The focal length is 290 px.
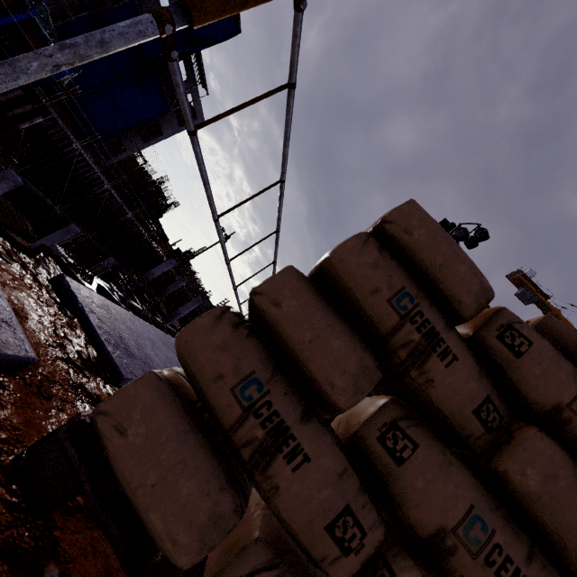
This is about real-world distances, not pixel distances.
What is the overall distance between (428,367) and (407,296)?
0.56ft

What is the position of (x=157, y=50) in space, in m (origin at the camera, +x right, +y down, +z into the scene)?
(-9.66, -17.50, 21.25)

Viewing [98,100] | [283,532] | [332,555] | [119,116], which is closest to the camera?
[332,555]

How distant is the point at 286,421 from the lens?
0.59m

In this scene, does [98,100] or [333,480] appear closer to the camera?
[333,480]

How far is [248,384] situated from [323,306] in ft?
0.81

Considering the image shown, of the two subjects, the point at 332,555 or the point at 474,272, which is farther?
the point at 474,272

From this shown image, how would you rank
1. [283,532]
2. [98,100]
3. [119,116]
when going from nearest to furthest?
1. [283,532]
2. [98,100]
3. [119,116]

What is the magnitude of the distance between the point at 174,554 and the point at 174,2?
1235 inches

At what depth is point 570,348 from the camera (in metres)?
0.84

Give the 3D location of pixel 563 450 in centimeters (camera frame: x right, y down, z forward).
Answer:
(61, 36, 64)

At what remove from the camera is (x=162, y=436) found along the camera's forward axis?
57 cm

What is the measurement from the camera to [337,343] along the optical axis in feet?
2.14

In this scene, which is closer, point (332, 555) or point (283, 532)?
point (332, 555)

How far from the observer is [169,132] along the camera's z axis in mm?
29641

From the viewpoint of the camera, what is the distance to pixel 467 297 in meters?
0.74

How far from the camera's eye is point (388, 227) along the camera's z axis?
781mm

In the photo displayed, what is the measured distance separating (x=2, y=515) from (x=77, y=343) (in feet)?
2.50

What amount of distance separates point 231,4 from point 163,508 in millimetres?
1279

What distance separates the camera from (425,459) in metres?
0.62

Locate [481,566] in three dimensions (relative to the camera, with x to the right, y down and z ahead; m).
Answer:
(0.37, 0.53, 0.55)

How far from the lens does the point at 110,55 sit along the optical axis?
20.1 metres

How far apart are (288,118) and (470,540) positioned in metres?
1.61
